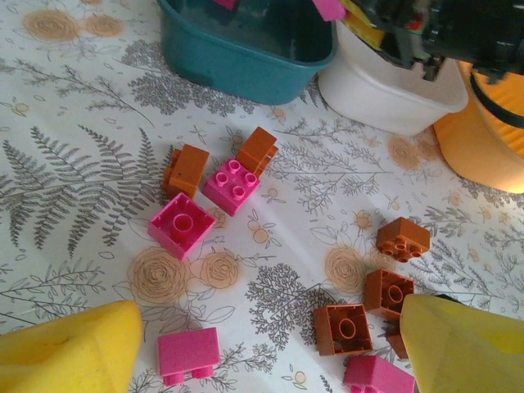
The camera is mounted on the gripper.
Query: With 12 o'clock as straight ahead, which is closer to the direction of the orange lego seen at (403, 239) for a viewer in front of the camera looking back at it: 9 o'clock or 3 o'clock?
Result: 9 o'clock
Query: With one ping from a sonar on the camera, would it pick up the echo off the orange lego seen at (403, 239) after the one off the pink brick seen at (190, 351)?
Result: yes
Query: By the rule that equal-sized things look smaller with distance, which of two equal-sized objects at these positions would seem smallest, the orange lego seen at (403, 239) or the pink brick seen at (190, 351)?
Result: the orange lego
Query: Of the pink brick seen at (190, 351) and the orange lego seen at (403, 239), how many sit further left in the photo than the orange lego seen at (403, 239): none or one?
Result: one
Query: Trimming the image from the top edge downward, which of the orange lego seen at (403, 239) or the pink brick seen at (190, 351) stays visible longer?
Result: the pink brick
